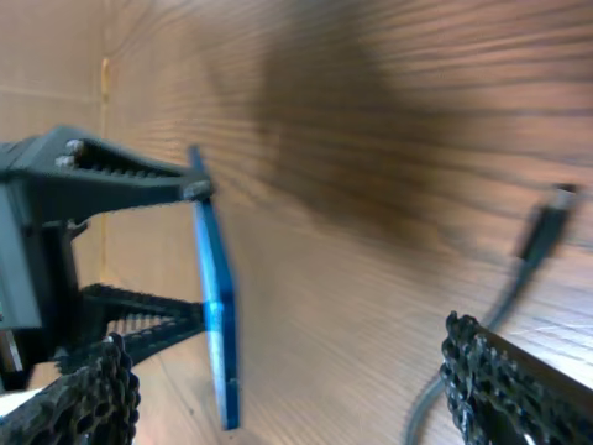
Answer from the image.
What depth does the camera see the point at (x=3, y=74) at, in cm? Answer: 67.3
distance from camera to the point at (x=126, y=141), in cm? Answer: 64.8
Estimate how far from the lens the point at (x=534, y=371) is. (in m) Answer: 0.071
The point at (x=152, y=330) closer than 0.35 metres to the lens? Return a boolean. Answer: true
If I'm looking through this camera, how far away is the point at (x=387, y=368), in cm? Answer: 22.0
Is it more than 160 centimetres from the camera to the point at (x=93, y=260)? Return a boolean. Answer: false
